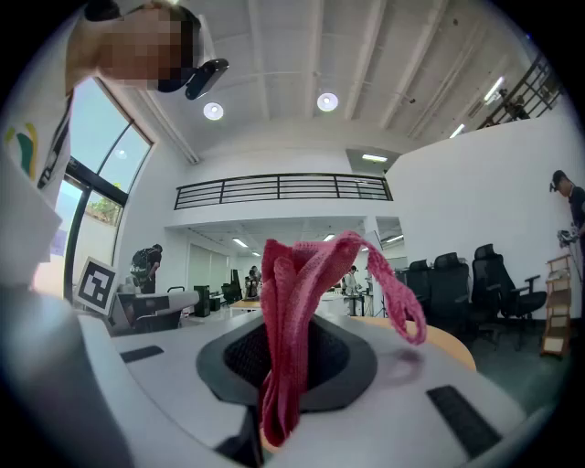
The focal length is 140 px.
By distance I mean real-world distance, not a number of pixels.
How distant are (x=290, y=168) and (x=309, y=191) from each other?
2.960 ft

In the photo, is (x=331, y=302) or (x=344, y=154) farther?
(x=344, y=154)

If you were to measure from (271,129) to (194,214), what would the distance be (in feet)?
11.47

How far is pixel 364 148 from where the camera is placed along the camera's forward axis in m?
3.83

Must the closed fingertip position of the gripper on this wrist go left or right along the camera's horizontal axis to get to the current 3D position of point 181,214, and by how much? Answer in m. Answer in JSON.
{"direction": "left", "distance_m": 2.847}

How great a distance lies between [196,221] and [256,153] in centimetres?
256.8

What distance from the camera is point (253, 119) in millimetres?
3743

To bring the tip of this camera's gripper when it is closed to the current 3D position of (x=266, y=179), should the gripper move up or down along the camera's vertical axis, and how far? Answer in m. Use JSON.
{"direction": "up", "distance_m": 1.570}

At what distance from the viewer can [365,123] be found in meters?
3.92

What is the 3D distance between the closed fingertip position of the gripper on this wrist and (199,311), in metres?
5.45

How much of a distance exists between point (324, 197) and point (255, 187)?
174.1 cm

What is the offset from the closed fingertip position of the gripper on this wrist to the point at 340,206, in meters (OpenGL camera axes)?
(1.175, 0.792, -2.984)

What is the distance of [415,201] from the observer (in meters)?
2.38

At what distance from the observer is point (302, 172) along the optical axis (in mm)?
3554

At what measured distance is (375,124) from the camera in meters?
3.88

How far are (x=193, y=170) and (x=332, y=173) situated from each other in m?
4.24

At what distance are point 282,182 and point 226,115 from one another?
3.26m

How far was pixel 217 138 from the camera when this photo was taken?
12.111 ft

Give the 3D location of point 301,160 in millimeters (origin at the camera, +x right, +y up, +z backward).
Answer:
(303, 2222, -3664)

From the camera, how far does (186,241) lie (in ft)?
12.21

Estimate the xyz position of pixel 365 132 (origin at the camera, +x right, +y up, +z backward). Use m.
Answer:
(2.636, 3.707, -3.852)

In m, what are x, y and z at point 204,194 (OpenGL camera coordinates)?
(-2.336, 1.176, -3.301)

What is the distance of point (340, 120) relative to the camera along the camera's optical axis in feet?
12.86
